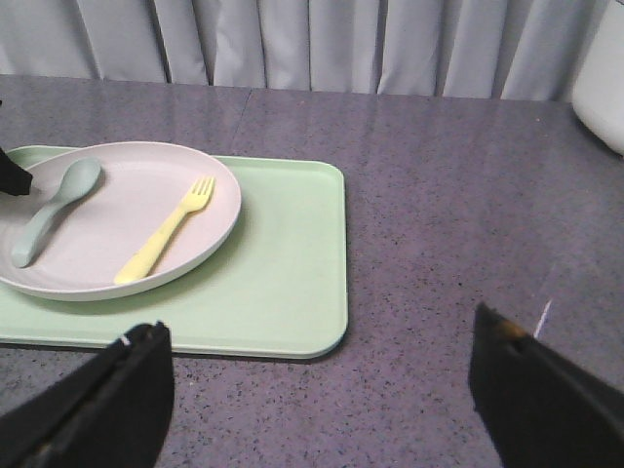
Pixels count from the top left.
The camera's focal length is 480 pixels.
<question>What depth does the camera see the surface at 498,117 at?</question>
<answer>~67.4 centimeters.</answer>
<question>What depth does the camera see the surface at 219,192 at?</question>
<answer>~49.1 centimeters.</answer>
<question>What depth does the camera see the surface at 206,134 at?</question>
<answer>~61.1 centimeters.</answer>
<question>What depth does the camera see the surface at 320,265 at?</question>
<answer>~41.8 centimeters.</answer>
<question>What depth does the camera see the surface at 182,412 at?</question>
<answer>~30.8 centimeters.</answer>
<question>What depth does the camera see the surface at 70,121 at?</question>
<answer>~62.4 centimeters.</answer>
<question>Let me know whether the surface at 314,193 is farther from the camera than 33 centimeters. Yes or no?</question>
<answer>Yes.</answer>
